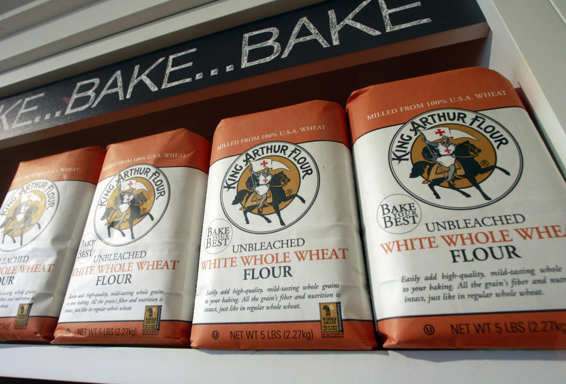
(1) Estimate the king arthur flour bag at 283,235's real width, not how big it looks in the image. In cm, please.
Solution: 13.6 centimeters
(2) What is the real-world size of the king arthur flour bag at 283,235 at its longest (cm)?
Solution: 21.0 centimeters
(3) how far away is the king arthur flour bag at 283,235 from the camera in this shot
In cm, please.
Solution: 31.8 centimeters
